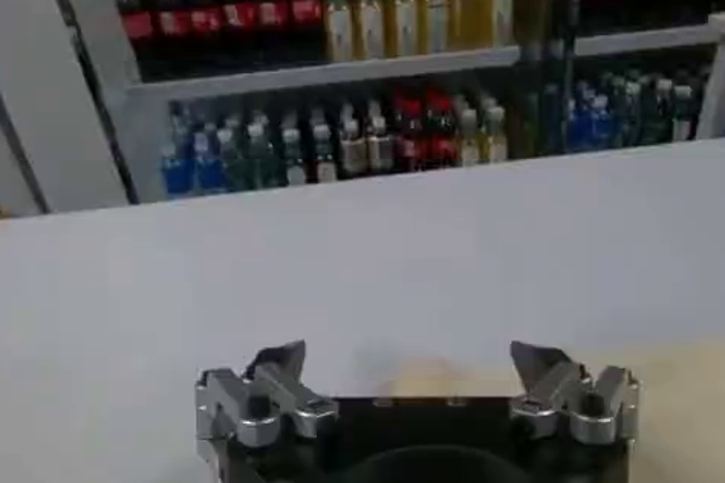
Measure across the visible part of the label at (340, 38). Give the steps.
Actual size: about 10.5 cm
Edges: (338, 10), (342, 60)
Apparent size = sqrt((342 - 338)^2 + (60 - 10)^2) = 50 px
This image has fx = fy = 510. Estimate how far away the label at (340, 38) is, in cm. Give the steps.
Depth = focal length * actual size / apparent size = 510 * 10.5 / 50 = 107.1 cm
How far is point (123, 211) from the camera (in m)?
0.434
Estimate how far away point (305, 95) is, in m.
1.379
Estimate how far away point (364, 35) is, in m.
1.126
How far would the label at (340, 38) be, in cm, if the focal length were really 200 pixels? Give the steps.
Depth = focal length * actual size / apparent size = 200 * 10.5 / 50 = 42.0 cm
